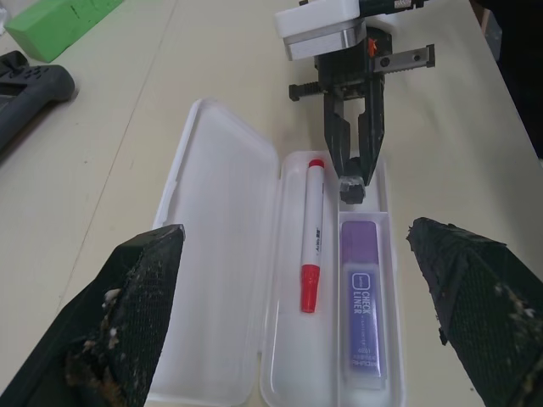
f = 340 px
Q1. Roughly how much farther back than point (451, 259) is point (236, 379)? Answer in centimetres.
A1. 13.0 centimeters

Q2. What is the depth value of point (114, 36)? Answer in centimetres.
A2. 48.3 centimeters

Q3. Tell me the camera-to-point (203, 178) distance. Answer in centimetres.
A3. 22.3 centimeters

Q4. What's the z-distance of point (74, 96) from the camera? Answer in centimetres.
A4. 42.1 centimeters

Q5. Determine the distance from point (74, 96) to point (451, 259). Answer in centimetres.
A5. 47.6 centimeters

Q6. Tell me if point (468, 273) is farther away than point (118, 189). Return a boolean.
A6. false

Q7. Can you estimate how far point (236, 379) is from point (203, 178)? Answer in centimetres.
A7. 13.1 centimeters

